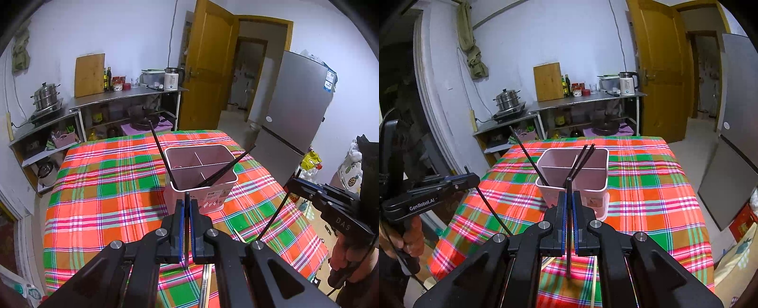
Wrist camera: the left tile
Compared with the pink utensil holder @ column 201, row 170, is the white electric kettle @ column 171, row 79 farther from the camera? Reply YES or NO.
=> YES.
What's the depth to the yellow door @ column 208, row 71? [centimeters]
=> ~152.8cm.
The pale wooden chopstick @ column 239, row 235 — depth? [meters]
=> ~0.309m.
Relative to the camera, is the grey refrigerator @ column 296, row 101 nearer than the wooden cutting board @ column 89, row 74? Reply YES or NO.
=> YES.
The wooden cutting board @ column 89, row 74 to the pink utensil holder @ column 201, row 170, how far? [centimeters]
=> ~151.6cm.
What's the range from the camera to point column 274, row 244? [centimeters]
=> ~28.9cm.
